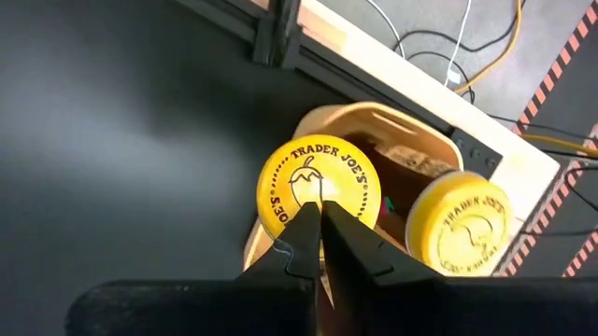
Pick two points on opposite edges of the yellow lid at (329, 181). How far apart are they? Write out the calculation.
True span ≈ 4.7 cm
Edges: (257, 189), (377, 177)
Apparent span = √((377 - 257)² + (189 - 177)²) = 121 px
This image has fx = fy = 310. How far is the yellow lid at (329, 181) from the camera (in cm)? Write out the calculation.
Depth = focal length · true span / apparent span = 310 · 4.7 / 121 = 12.0 cm
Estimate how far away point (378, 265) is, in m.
0.06
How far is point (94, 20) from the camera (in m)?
0.16
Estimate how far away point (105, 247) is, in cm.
20.0
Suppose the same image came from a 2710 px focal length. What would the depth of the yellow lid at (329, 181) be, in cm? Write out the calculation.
Depth = focal length · true span / apparent span = 2710 · 4.7 / 121 = 105.3 cm
